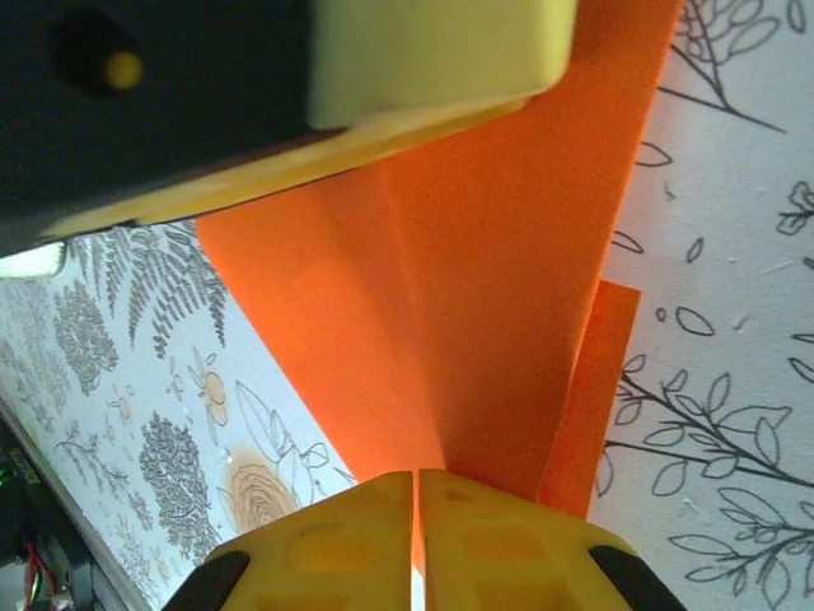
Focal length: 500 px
Q: Point to the paper, then give the depth in inches.
A: x=509, y=293, 3in
